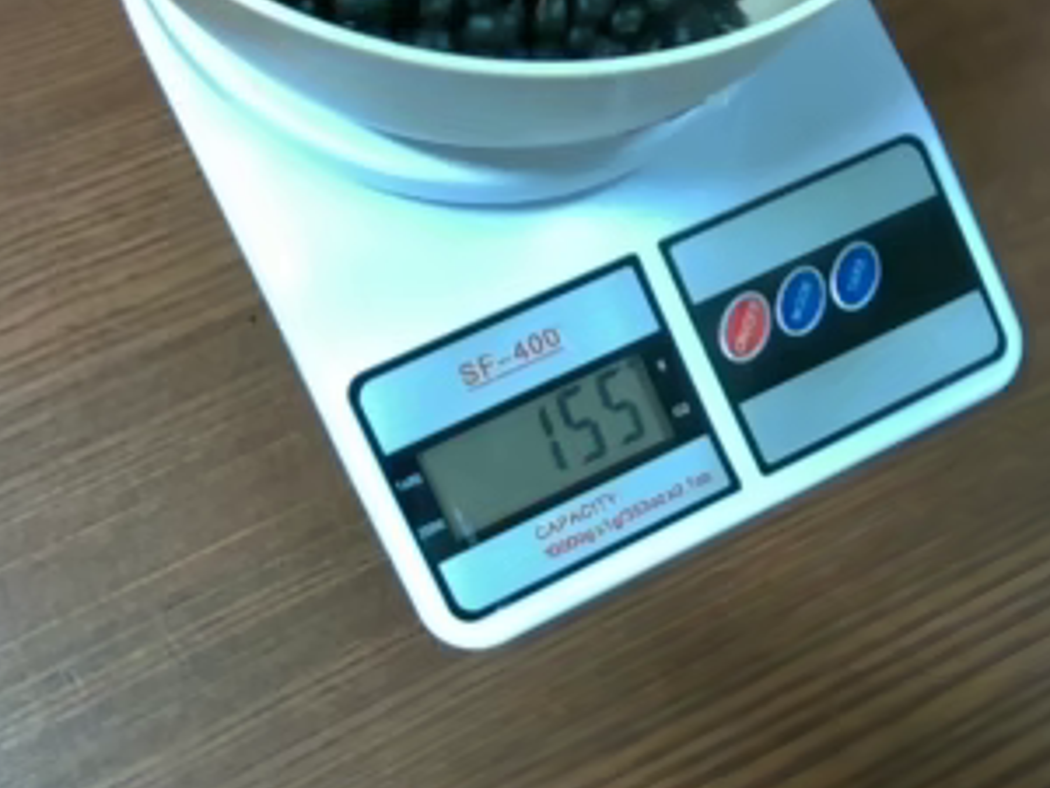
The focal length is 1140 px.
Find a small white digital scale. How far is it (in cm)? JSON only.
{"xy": [610, 358], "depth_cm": 24.2}
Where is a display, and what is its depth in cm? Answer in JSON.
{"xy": [589, 425], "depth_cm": 24.2}
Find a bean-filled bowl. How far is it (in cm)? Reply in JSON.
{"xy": [495, 15], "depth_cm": 20.7}
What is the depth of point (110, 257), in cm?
24.6
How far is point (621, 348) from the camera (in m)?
0.24
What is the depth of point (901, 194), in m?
0.26
